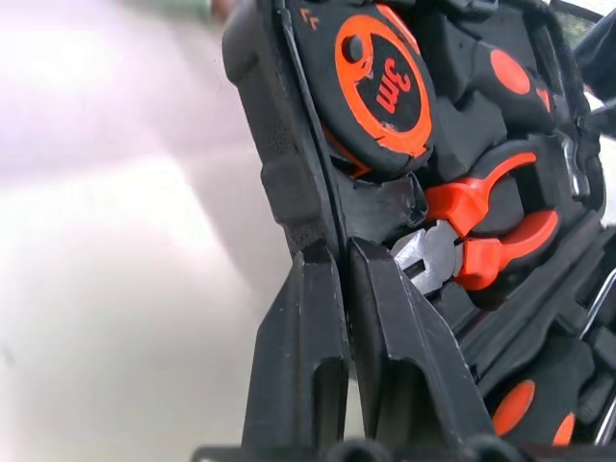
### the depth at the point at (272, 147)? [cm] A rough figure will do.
roughly 10 cm

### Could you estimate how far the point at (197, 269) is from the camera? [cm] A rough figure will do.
roughly 16 cm

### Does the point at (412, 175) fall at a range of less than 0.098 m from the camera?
no

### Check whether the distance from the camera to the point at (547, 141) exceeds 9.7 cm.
yes

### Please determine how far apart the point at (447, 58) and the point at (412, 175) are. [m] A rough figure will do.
roughly 0.05 m

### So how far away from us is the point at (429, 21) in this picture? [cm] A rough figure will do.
roughly 15 cm

